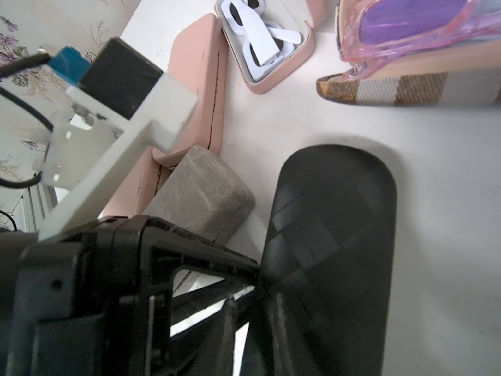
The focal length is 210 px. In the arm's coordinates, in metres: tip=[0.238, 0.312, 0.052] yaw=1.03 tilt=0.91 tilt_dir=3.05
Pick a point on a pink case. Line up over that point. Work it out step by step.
Pink case: at (199, 51)
Going straight down, the gripper lands at: (267, 303)
Offset right in the picture ≈ -0.068 m
Offset up in the picture ≈ 0.202 m
Picture right, in the arm's axes = (cos(yaw), sin(yaw)) = (cos(1.03), sin(1.03)) = (0.515, 0.857)
Picture up, in the arm's axes = (-sin(yaw), cos(yaw)) = (-0.857, 0.515)
Move = offset right · picture right + offset up · picture up = -0.068 · (0.515, 0.857) + 0.202 · (-0.857, 0.515) = (-0.208, 0.046) m
Goal = tip + move = (0.238, 0.312) + (-0.208, 0.046) = (0.030, 0.358) m
Length of the move = √((-0.208)² + 0.046²) = 0.213 m
Lined up to begin with (within 0.02 m)? 0.213 ≥ 0.02, so no
